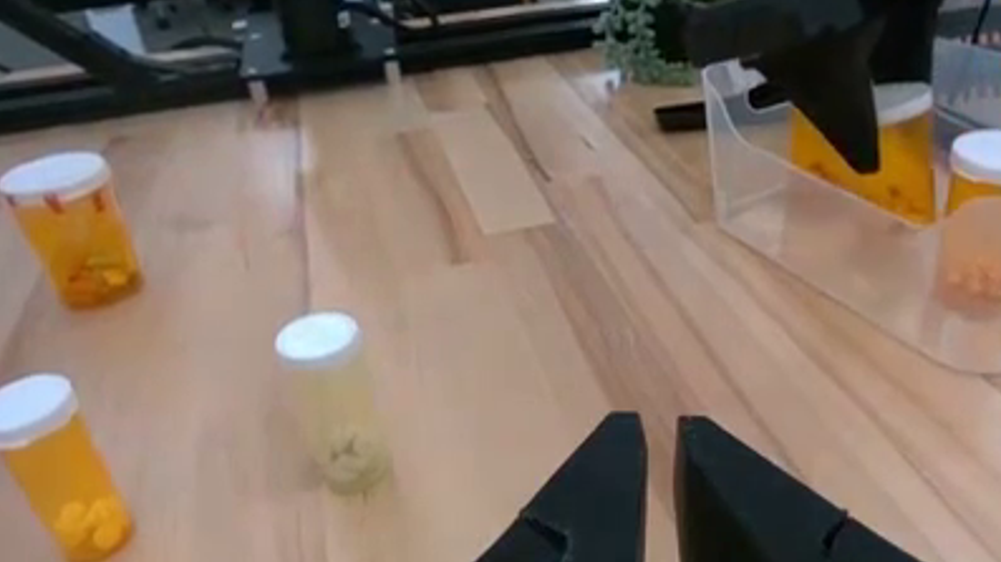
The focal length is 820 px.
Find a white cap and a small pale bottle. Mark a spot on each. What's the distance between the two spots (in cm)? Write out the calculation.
White cap: at (31, 404), depth ≈ 24.7 cm
Small pale bottle: at (318, 341), depth ≈ 27.0 cm
Offset in the image plane ≈ 8.3 cm
Depth offset = 27.0 - 24.7 = 2.3 cm
Total distance = √(offset in the image plane² + depth offset²) = √(8.3² + 2.3²) = 8.6 cm
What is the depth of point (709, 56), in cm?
32.9
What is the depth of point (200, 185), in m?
0.535
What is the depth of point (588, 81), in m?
0.675
